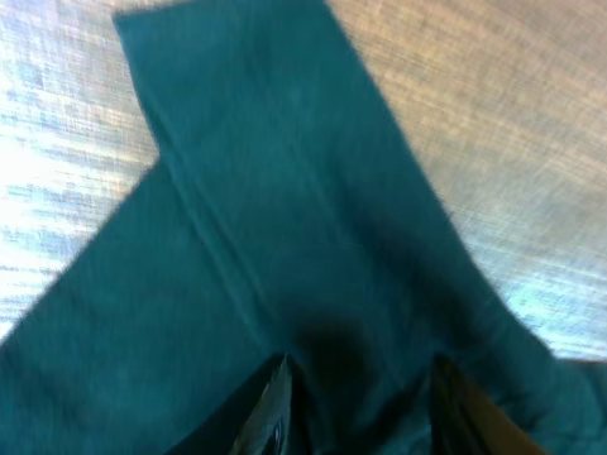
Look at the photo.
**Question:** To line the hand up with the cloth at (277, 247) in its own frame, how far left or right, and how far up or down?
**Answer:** left: 21 millimetres, then up: 21 millimetres

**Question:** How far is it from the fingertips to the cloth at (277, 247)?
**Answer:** 38 millimetres

